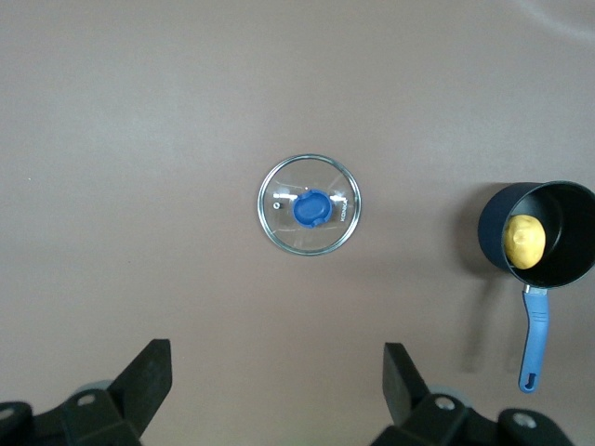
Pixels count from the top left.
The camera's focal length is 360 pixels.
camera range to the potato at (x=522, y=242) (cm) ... 56.2
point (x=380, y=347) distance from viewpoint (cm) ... 65.8
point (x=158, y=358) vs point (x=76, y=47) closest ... point (x=158, y=358)
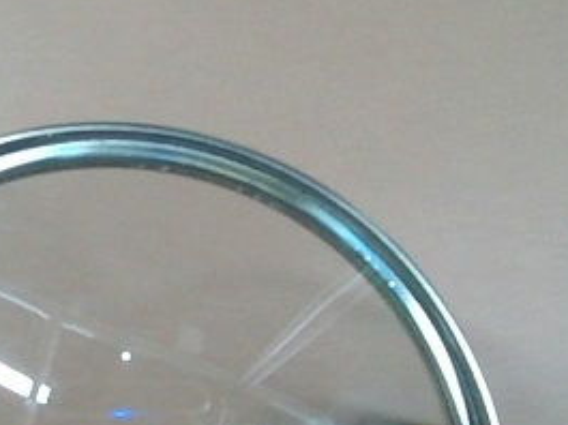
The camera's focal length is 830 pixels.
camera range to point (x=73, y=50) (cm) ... 39.5
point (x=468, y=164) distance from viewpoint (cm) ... 42.2
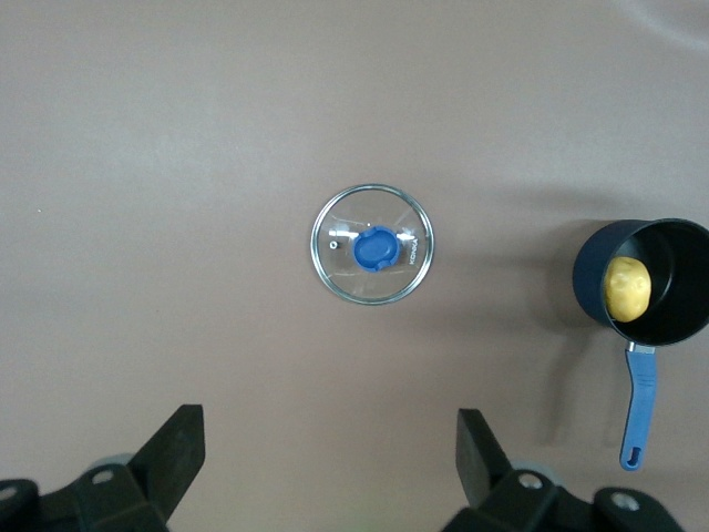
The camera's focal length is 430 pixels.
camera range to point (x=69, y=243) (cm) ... 59.5
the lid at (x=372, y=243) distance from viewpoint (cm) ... 56.8
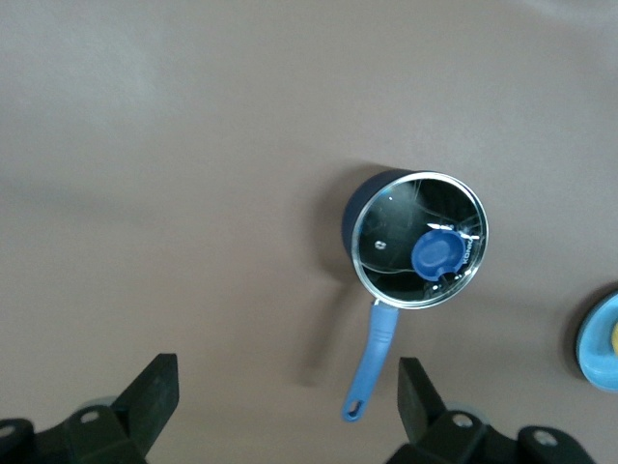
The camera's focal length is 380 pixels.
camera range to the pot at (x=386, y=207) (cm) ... 45.2
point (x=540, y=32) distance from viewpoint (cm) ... 48.5
